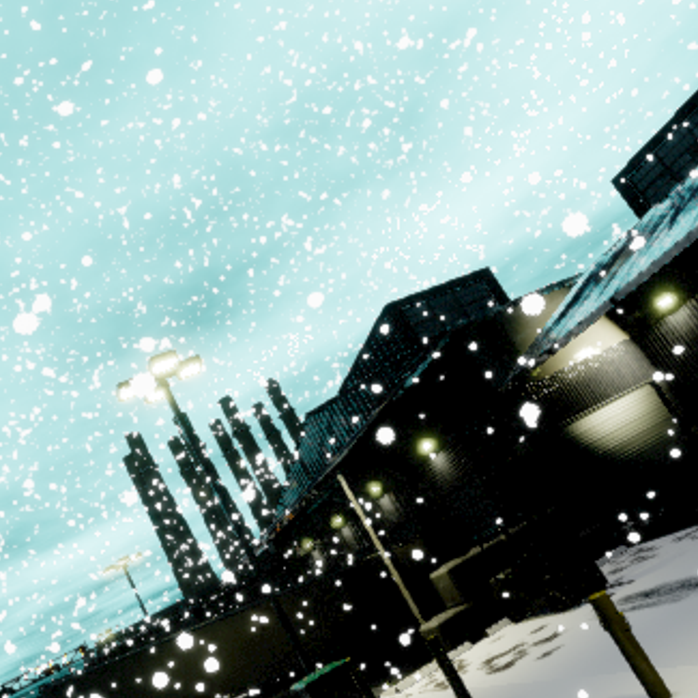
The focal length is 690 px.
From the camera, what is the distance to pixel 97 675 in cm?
2075

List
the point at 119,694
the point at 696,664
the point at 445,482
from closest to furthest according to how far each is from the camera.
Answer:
the point at 696,664 → the point at 119,694 → the point at 445,482

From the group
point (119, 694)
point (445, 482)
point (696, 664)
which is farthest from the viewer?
point (445, 482)

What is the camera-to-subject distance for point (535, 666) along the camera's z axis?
11370 mm

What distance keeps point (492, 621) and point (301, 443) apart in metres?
18.5

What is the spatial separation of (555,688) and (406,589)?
8.72 meters

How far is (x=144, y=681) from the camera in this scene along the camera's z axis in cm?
2115

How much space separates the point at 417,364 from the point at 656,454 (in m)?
7.94

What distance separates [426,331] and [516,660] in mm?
14976

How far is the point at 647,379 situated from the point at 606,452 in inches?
131

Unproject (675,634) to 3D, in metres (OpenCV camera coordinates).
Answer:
(4.37, 3.96, 9.51)

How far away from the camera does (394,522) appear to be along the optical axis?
2916cm

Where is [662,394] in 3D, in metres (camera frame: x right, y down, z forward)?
(10.02, 1.75, 24.00)

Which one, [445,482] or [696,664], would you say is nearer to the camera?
[696,664]

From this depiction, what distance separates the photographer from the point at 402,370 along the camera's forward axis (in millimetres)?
25403

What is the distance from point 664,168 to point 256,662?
22.0 meters

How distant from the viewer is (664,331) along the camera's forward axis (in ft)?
78.1

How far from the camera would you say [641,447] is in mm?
22820

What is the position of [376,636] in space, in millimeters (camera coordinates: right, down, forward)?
(1000, 11056, 25138)

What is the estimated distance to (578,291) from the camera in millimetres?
23135

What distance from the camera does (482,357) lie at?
2196 cm
